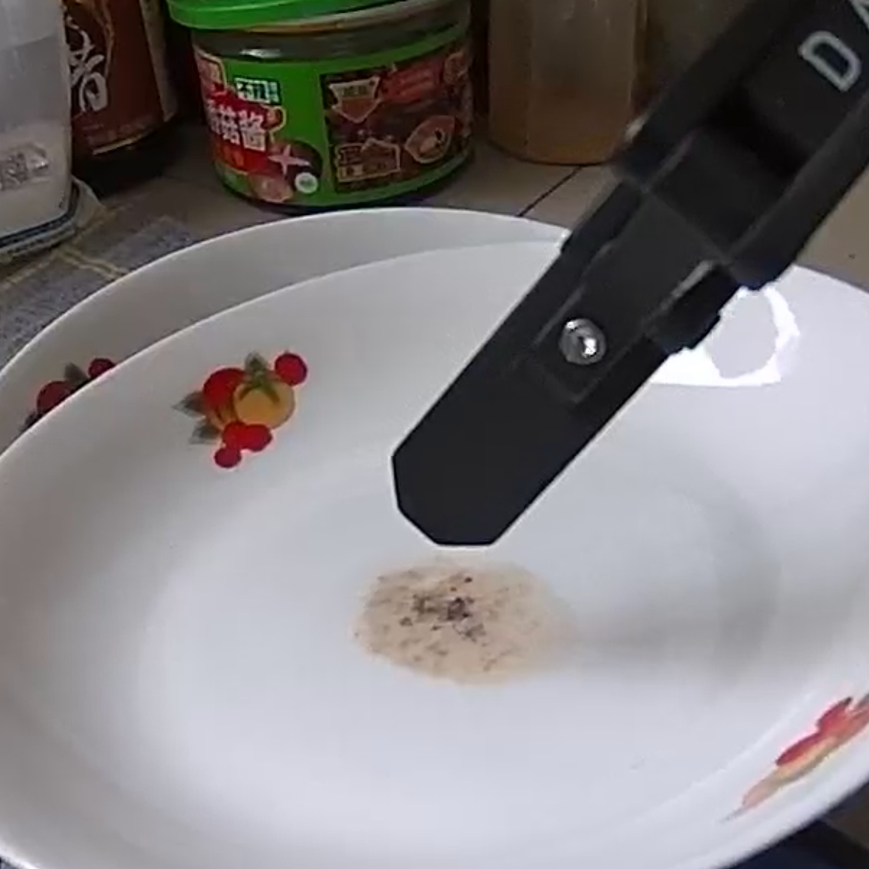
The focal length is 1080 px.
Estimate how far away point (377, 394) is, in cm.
22.9
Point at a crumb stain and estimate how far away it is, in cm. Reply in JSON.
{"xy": [440, 621], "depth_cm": 18.4}
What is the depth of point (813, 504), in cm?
17.3
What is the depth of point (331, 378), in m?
0.229
